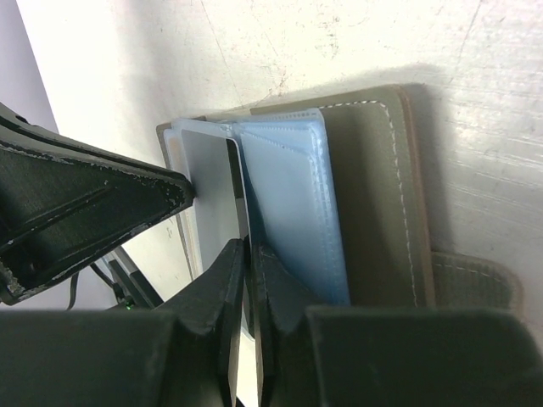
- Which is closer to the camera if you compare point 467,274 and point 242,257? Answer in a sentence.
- Pretty sure it's point 467,274.
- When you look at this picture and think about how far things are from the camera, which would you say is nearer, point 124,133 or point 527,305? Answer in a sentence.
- It looks like point 527,305 is nearer.
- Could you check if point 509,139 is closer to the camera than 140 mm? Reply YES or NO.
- YES
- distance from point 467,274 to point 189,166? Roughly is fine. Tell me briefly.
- Just about 129 mm.
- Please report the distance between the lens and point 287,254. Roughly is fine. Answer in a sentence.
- That's 123 mm.
